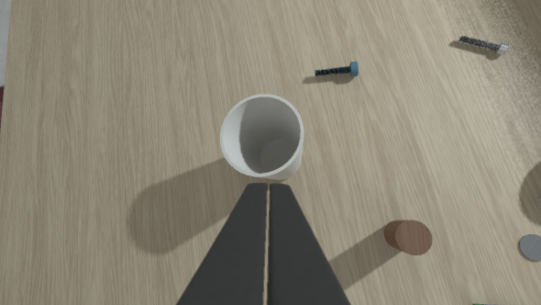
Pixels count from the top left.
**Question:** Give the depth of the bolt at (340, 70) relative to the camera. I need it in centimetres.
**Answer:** 36.2

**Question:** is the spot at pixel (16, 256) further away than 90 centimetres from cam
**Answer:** Nope.

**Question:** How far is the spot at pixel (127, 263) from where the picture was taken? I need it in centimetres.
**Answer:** 37.3

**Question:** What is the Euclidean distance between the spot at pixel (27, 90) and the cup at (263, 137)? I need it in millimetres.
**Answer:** 437

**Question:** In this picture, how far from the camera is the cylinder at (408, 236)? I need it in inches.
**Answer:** 10.3

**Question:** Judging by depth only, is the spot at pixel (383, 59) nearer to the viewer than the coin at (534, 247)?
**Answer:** Nope.

